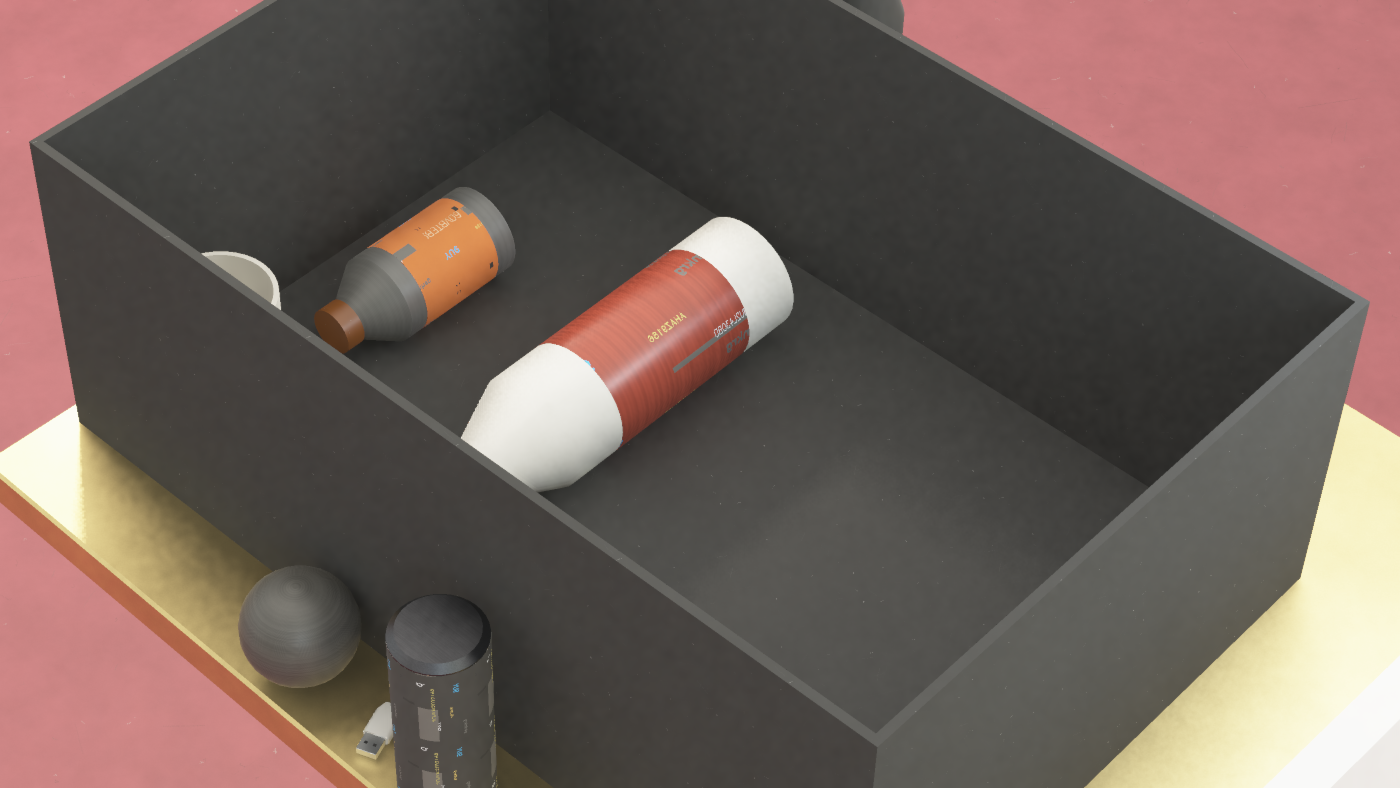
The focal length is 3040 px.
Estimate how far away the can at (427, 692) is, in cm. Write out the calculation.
Real span ~ 5.2 cm
Opposite edges: (390, 694), (493, 689)
Apparent span = sqrt((493 - 390)**2 + (694 - 689)**2) = 103 px
Depth = focal length * real span / apparent span = 3040 * 5.2 / 103 = 153.5 cm
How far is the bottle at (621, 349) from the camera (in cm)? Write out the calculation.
Real span ~ 7.4 cm
Opposite edges: (590, 308), (667, 409)
Apparent span = sqrt((667 - 590)**2 + (409 - 308)**2) = 127 px
Depth = focal length * real span / apparent span = 3040 * 7.4 / 127 = 177.1 cm
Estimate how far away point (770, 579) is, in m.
1.725
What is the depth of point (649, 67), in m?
1.903
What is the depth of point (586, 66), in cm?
195.0
